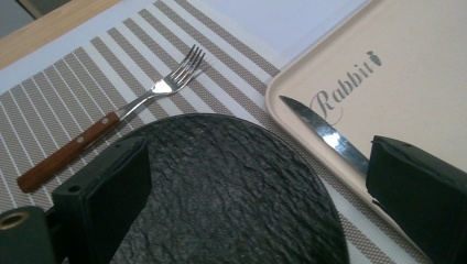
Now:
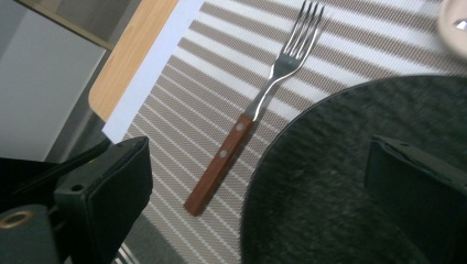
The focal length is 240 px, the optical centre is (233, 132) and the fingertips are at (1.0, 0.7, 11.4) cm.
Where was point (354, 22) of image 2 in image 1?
[224, 74]
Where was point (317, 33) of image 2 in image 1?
[198, 72]
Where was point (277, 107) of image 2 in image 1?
[145, 116]
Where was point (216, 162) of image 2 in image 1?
[71, 145]
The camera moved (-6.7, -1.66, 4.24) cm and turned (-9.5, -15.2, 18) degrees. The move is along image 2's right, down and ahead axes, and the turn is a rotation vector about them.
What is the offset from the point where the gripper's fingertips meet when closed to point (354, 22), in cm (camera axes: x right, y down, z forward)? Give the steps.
Match in image 1: (224, 74)
Lens distortion: small
With the camera's turn undone = (224, 74) rotated by (9.5, 15.2, -18) degrees = (263, 25)
Shift in x = 263 − 354 = -91 px
Pixels from centre = 263 − 233 = 30 px
Depth = (focal length × move right − pixels from centre × move ahead) ÷ shift = (240 × (-6.7) − 30 × 4.24) ÷ (-91) = (-1608 − 127.2) ÷ (-91) = -1735.2 ÷ (-91) = 19.1 cm
Right of the camera = (x − centre x) × depth ÷ focal length = (354 − 233) × 19.1 ÷ 240 = 9.6 cm
Down from the camera = (y − centre y) × depth ÷ focal length = (22 − 132) × 19.1 ÷ 240 = -8.8 cm
Offset = (right, down, depth) − fingertips = (9.6, -8.8, 19.1) − (1.0, 0.7, 11.4) = (8.6, -9.5, 7.7) cm
Is that point where the fingertips would close? no
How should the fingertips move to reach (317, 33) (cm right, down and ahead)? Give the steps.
Match in image 1: (198, 72)
Lens distortion: small
With the camera's turn undone = (198, 72) rotated by (9.5, 15.2, -18) degrees = (237, 34)
Shift in x = 237 − 317 = -80 px
Pixels from centre = 237 − 233 = 4 px
Depth = (focal length × move right − pixels from centre × move ahead) ÷ shift = (240 × (-6.7) − 4 × 4.24) ÷ (-80) = (-1608 − 16.96) ÷ (-80) = -1624.96 ÷ (-80) = 20.3 cm
Right of the camera = (x − centre x) × depth ÷ focal length = (317 − 233) × 20.3 ÷ 240 = 7.1 cm
Down from the camera = (y − centre y) × depth ÷ focal length = (33 − 132) × 20.3 ÷ 240 = -8.4 cm
Offset = (right, down, depth) − fingertips = (7.1, -8.4, 20.3) − (1.0, 0.7, 11.4) = (6.1, -9.1, 8.9) cm
Is that point where the fingertips would close? no
